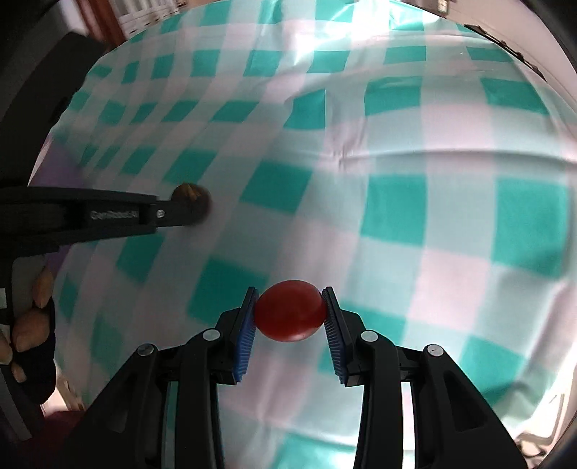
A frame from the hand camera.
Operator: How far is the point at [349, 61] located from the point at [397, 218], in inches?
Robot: 9 inches
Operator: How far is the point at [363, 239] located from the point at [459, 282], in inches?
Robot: 4 inches
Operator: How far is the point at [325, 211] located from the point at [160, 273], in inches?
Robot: 7 inches
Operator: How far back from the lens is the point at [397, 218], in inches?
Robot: 7 inches
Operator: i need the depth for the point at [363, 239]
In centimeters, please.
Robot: 18 centimeters
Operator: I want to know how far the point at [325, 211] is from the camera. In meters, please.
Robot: 0.20 meters
